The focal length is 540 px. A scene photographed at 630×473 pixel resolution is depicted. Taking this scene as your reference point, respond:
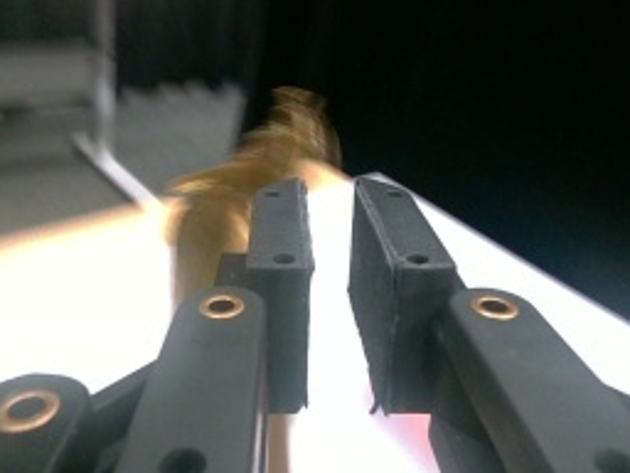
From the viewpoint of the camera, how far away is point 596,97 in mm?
801

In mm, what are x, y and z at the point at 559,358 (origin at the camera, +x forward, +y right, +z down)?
(66, 30, 15)

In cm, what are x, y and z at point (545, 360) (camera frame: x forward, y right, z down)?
(6.5, 2.8, 1.5)

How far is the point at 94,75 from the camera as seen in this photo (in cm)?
161.6

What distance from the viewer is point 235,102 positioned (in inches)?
101.43

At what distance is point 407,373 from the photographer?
0.280ft

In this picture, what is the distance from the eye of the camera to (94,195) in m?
1.65

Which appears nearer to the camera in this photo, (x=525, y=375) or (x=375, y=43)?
(x=525, y=375)

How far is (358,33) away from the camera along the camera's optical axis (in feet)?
3.95

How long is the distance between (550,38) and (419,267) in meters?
0.90

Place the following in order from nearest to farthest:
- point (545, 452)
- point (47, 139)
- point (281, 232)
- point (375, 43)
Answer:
point (545, 452), point (281, 232), point (375, 43), point (47, 139)

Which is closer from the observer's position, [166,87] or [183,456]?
[183,456]

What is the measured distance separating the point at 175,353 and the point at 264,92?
1.50 metres

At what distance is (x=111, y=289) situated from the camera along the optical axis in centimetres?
35.8

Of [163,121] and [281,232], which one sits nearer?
[281,232]

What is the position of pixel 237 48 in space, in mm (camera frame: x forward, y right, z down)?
(2495, -365, -881)

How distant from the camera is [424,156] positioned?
1.09m

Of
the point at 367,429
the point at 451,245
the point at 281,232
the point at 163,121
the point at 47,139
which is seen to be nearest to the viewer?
the point at 281,232

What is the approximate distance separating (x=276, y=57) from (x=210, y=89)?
1.15 meters

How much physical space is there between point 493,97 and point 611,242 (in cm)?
31.3

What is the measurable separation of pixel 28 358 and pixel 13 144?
1787 millimetres

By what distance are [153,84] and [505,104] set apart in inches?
68.38

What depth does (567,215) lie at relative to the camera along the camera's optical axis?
85.6 cm
